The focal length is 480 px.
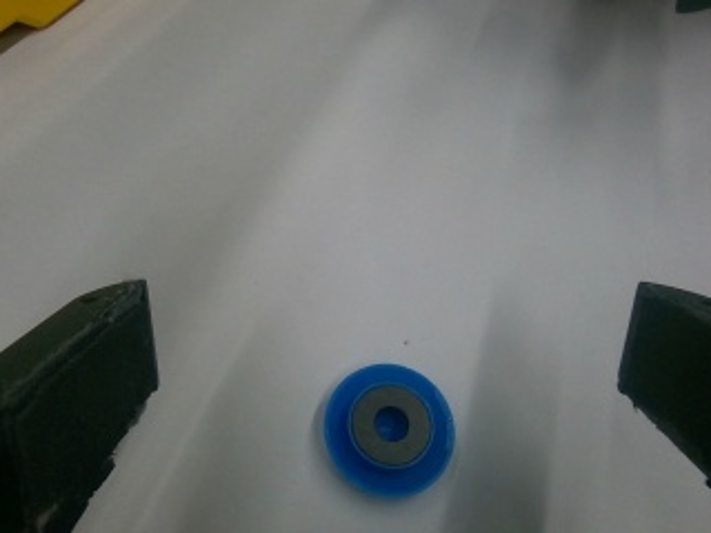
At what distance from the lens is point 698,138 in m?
0.186

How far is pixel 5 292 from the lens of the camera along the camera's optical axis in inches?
5.01

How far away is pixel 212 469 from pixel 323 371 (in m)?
0.034

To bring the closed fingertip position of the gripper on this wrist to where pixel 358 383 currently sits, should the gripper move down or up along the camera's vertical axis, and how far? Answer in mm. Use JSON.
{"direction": "down", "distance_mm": 20}

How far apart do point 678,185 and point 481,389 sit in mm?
112

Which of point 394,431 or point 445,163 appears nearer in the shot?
point 394,431

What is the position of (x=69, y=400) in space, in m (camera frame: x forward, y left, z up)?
(0.064, 0.039, -0.018)

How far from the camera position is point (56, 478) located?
61mm

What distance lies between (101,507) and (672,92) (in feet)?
0.801

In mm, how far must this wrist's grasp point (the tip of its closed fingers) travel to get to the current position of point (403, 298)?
24

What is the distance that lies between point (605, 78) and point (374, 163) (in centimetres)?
11.4

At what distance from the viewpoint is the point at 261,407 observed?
0.116 meters

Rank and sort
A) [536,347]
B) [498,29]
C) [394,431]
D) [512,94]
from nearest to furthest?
[394,431] → [536,347] → [512,94] → [498,29]

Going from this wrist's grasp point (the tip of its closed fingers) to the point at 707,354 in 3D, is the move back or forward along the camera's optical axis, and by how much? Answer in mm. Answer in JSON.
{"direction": "back", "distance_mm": 47}

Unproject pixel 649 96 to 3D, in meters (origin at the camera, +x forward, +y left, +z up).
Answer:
(0.198, -0.120, 0.069)

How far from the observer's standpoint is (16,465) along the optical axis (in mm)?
55

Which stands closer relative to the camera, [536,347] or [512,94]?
[536,347]

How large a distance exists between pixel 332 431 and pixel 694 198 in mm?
149

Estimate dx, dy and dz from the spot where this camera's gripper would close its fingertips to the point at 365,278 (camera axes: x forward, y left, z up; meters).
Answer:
(0.026, 0.004, 0.004)

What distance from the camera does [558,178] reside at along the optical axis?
0.168 metres

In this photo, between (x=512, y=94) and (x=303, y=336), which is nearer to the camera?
(x=303, y=336)

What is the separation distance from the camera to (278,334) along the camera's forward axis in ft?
0.419

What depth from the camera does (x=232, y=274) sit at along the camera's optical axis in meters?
0.136

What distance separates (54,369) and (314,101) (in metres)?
0.143

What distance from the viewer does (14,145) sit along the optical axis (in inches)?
6.17

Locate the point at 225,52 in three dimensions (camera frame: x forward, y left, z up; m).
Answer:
(0.193, 0.053, 0.087)

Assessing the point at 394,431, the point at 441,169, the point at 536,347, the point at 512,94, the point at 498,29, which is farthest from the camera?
the point at 498,29
